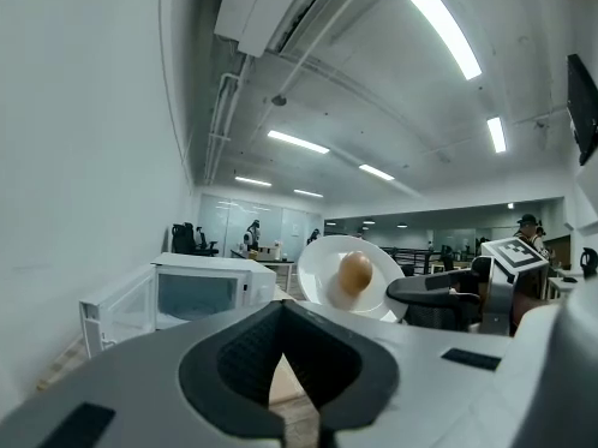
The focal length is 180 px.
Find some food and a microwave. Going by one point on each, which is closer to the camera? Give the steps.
Food: pixel (356, 269), depth ≈ 20.5 cm
Microwave: pixel (174, 291), depth ≈ 56.0 cm
Compare the depths: 20.5 < 56.0
Closer: food
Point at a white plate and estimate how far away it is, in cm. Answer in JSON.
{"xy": [321, 256], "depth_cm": 24.9}
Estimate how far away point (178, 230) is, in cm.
233.0
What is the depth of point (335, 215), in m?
5.860
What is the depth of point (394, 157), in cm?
415.9
